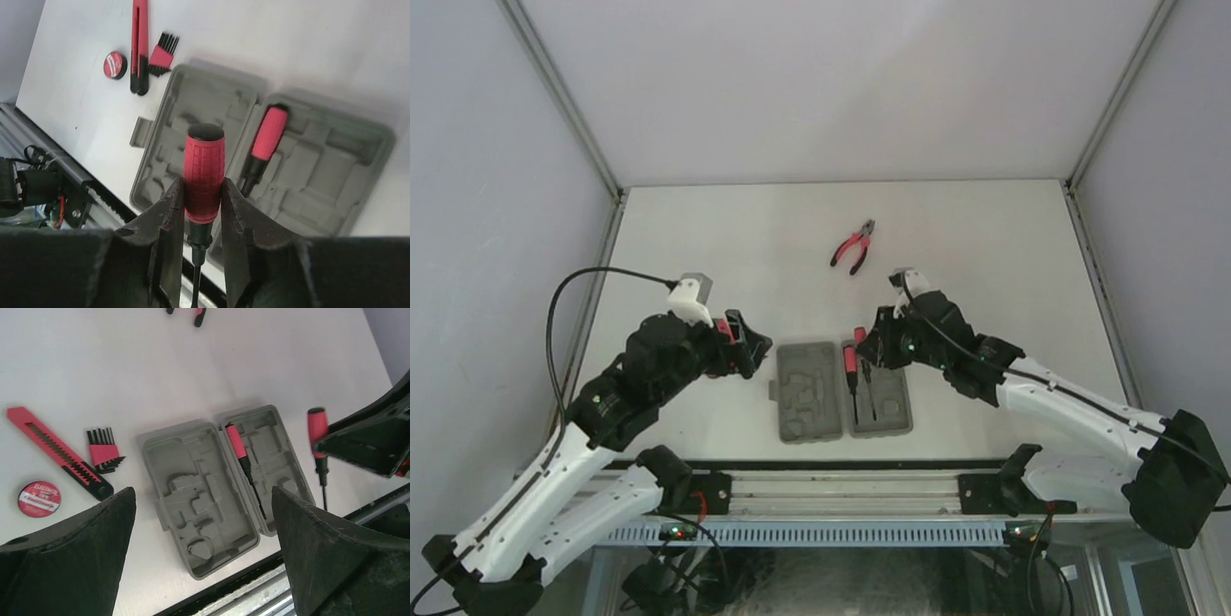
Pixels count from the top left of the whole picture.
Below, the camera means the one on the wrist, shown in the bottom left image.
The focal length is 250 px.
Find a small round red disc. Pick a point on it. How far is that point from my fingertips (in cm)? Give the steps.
Where the fingertips would meet: pixel (203, 493), depth ≈ 14.9 cm
Small round red disc: pixel (40, 495), depth ≈ 28.8 cm
Ahead = object depth - fingertip depth = 28.8 - 14.9 = 13.9 cm
Right of the fingertips ≈ -19.2 cm
Down from the fingertips ≈ 2.0 cm
Straight-line distance = √(ahead² + right² + down²) = √(13.9² + (-19.2)² + 2.0²) = 23.8 cm
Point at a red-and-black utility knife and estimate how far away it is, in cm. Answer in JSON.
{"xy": [58, 452], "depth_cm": 30.5}
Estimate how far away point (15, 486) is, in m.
0.290
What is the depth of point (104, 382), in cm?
35.5
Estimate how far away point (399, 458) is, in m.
0.237
